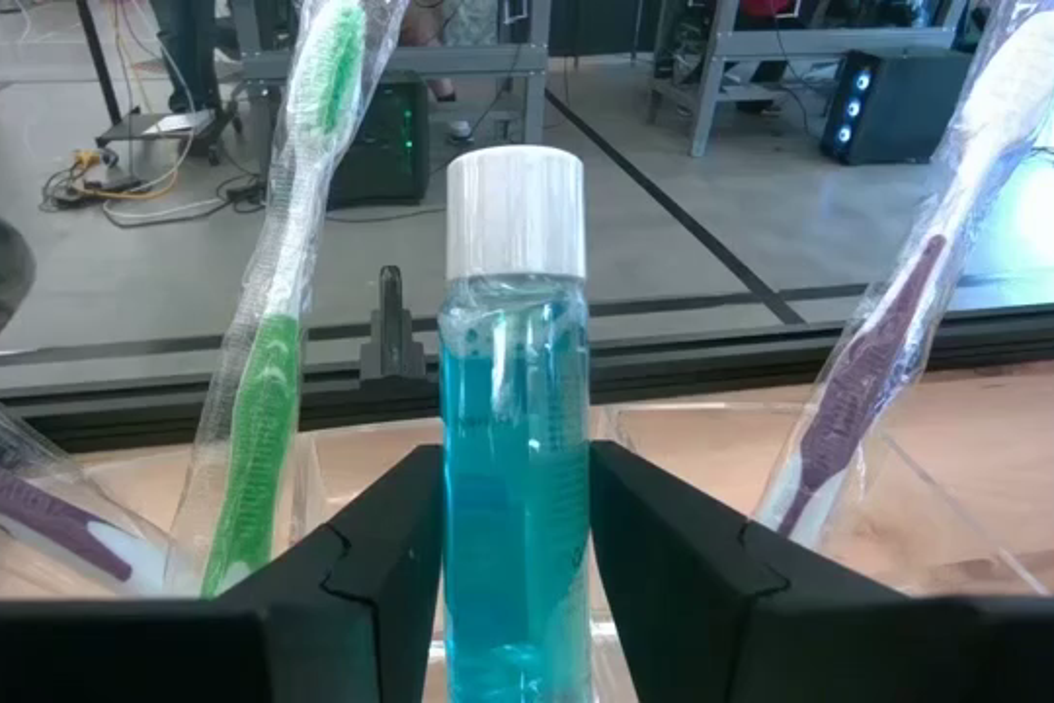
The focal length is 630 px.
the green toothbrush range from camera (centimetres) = 13
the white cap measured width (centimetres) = 2
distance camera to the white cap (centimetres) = 9
